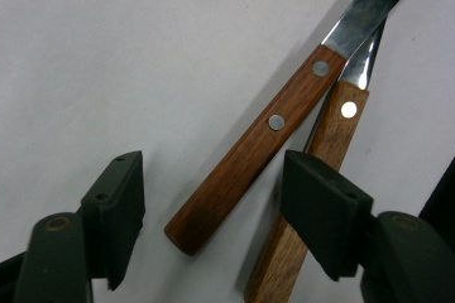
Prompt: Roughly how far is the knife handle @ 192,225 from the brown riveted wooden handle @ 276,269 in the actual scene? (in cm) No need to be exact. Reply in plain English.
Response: Taking depth into account, the knife handle @ 192,225 and the brown riveted wooden handle @ 276,269 are 4 cm apart.

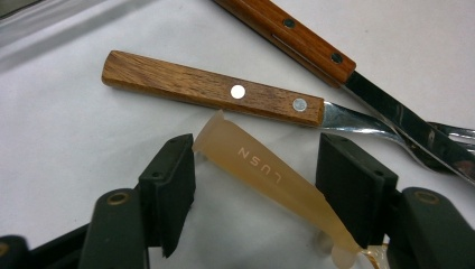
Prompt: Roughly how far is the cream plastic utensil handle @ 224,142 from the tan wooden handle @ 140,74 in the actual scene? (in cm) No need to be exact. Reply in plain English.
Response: Taking depth into account, the cream plastic utensil handle @ 224,142 and the tan wooden handle @ 140,74 are 5 cm apart.

